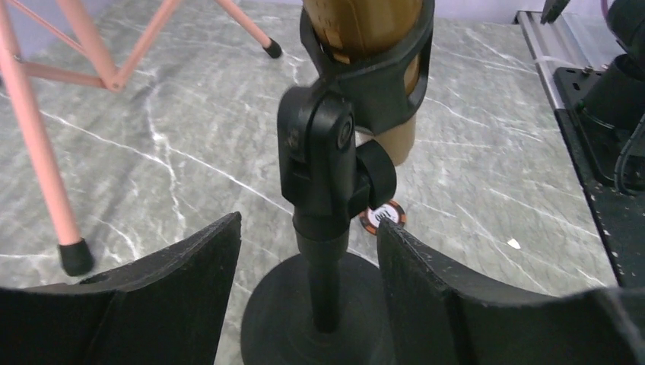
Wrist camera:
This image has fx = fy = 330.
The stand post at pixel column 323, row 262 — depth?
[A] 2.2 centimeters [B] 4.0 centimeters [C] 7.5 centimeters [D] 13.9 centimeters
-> [D] 13.9 centimeters
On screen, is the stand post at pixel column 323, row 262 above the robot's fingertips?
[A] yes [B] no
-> [B] no
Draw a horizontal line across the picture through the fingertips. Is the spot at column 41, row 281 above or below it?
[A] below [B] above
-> [A] below
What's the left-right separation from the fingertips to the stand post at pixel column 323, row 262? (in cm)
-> Right by 0.7 centimeters
